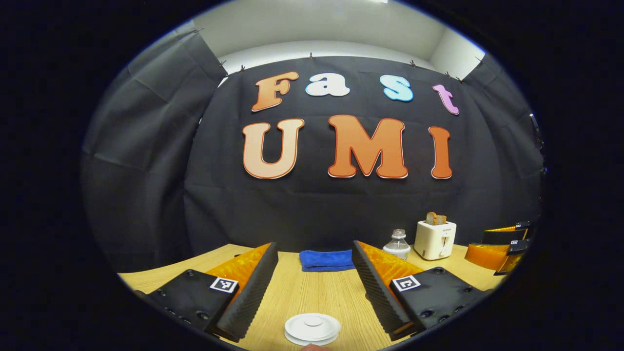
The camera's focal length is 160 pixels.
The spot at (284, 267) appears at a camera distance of 48.8 centimetres.
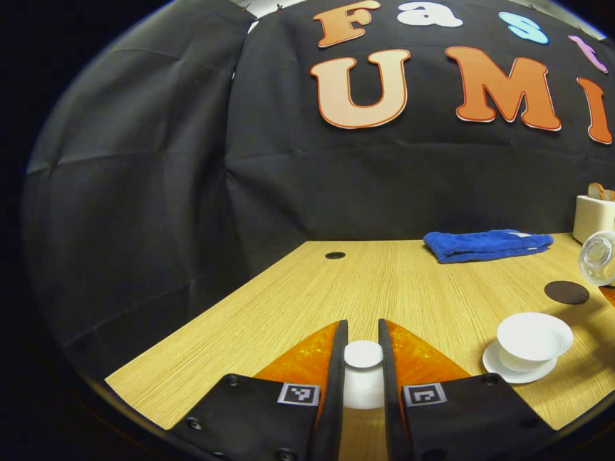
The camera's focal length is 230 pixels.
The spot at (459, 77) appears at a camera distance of 40.2 centimetres.
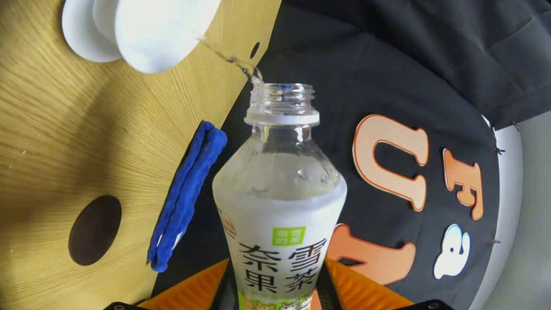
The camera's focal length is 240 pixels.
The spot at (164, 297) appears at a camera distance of 7.9 centimetres.
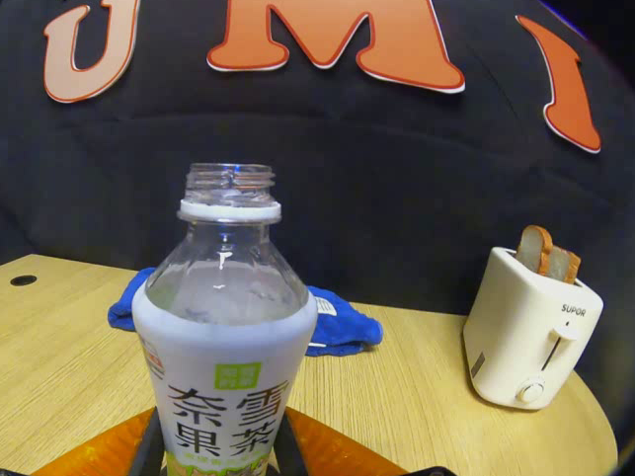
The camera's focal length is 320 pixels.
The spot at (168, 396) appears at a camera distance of 7.4 centimetres.
